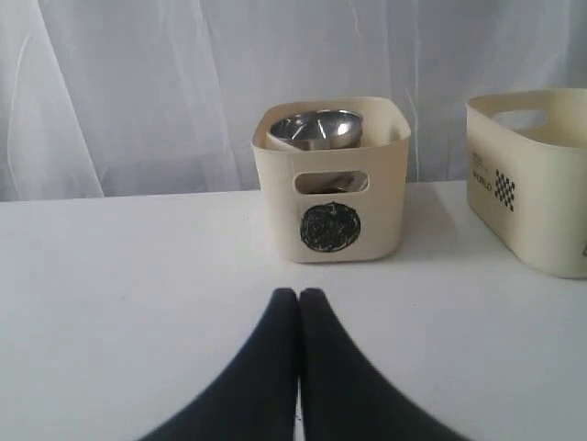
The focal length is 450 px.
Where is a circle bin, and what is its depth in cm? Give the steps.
Location: (339, 227)
Edges: (261, 184), (404, 176)
Apparent size = sqrt((404 - 261)**2 + (184 - 176)**2) = 143 px
Physical size ~ 15.5 cm
Depth = focal length * physical size / apparent size = 450 * 15.5 / 143 = 48.8 cm
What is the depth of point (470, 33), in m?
0.674
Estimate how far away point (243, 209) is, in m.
0.697
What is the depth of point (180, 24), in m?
0.718
